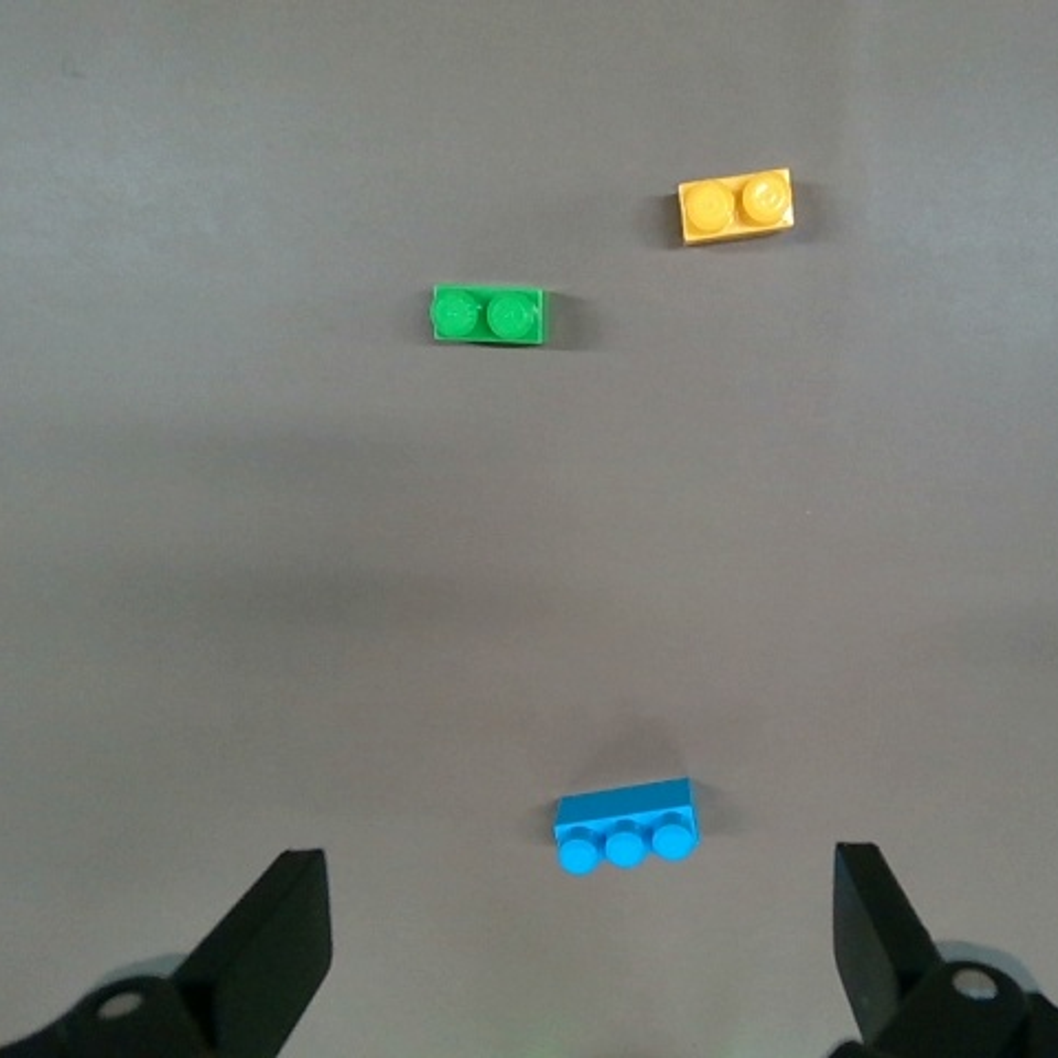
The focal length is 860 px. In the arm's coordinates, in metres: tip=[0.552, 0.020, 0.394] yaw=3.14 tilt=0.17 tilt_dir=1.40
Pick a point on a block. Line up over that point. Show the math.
Block: pixel (620, 825)
Where the gripper would land: (640, 474)
Error right in the image ~ -0.018 m
Error up in the image ~ -0.237 m
Image right, in the arm's axes = (cos(yaw), sin(yaw)) = (cos(3.14), sin(3.14)) = (-1.000, 0.002)
Image up, in the arm's axes = (-sin(yaw), cos(yaw)) = (-0.002, -1.000)
Move = error right * image right + error up * image up = -0.018 * (-1.000, 0.002) + (-0.237) * (-0.002, -1.000) = (0.018, 0.237) m
Goal = tip + move = (0.552, 0.020) + (0.018, 0.237) = (0.570, 0.257) m
Distance to move = sqrt(0.018**2 + 0.237**2) = 0.238 m
Already lined up (within 0.02 m)? 0.238 >= 0.02, so no
